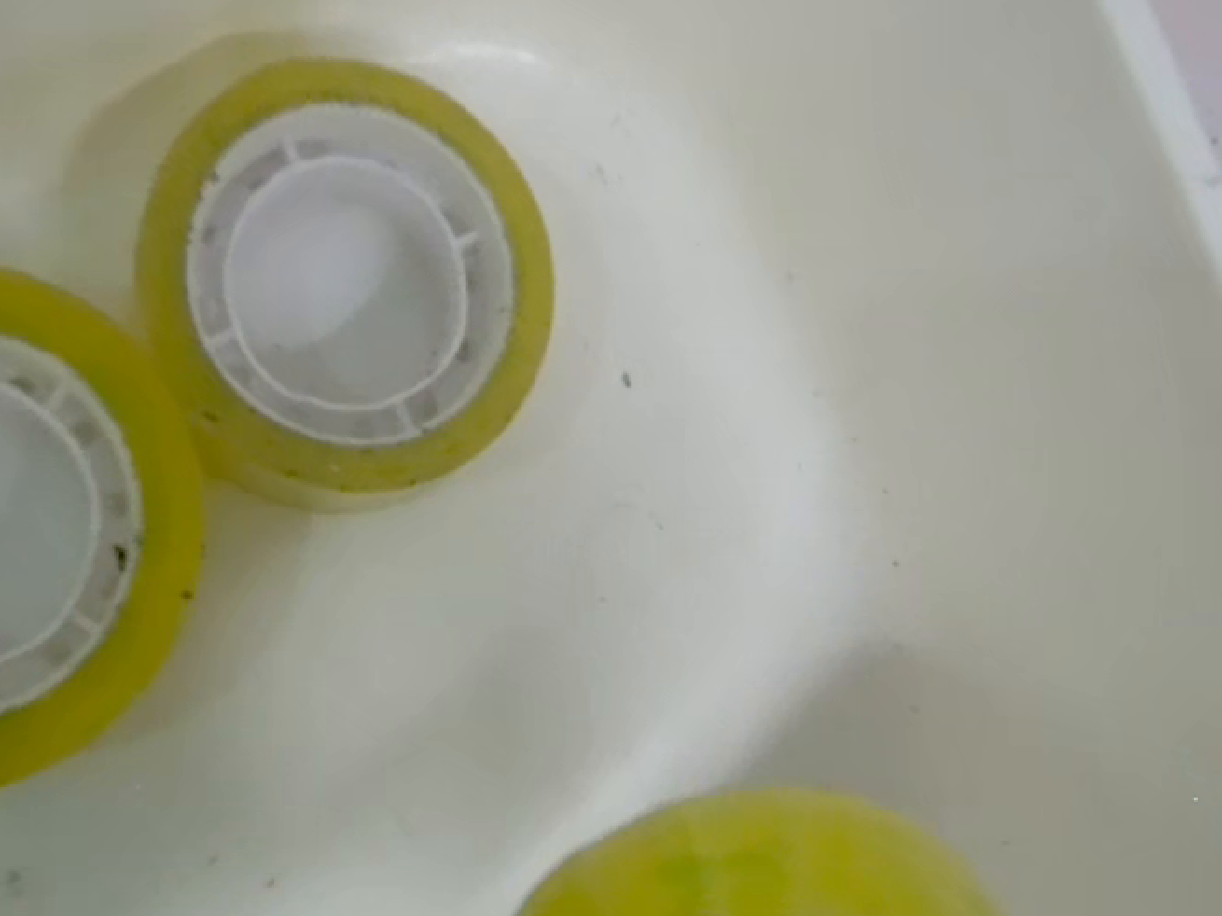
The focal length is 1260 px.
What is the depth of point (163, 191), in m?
0.138
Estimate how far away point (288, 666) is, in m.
0.145
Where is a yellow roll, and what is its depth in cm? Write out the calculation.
Pixel: (347, 394)
Opposite edges: (261, 70), (430, 481)
Apparent size = sqrt((430 - 261)^2 + (481 - 70)^2) = 444 px
Actual size: about 4.8 cm
Distance from the camera = focal length * actual size / apparent size = 1260 * 4.8 / 444 = 13.6 cm
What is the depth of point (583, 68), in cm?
16.5
